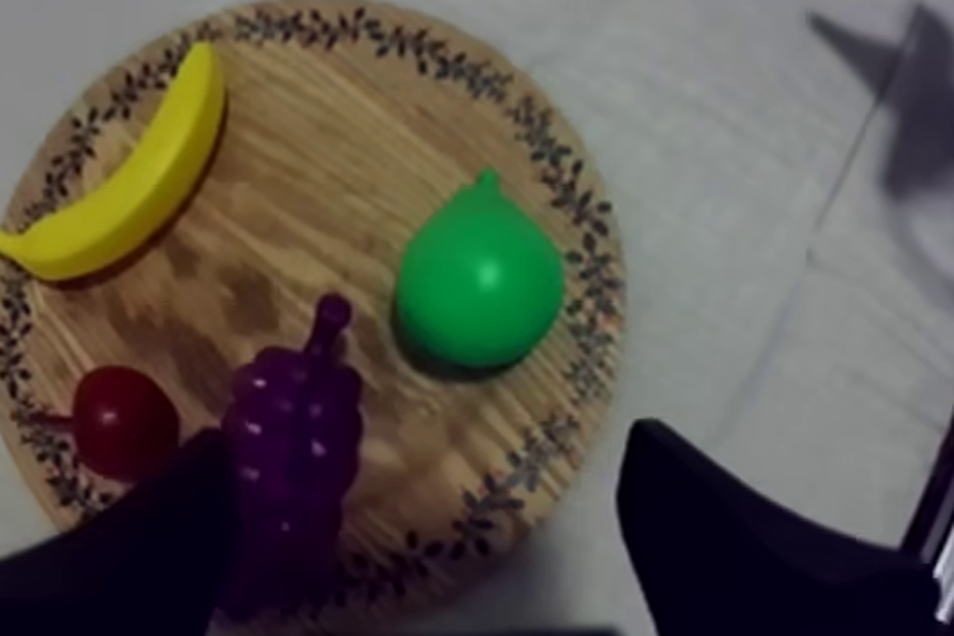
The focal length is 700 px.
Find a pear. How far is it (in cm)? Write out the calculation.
Location: (478, 279)
Edges: (423, 225), (530, 351)
Apparent size = √((530 - 423)² + (351 - 225)²) = 165 px
Physical size ≈ 6.7 cm
Distance = focal length · physical size / apparent size = 700 · 6.7 / 165 = 28.4 cm
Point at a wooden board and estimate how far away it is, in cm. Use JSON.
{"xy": [377, 102], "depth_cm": 35.8}
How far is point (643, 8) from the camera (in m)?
0.378
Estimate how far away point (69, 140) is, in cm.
35.0
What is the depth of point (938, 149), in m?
0.349
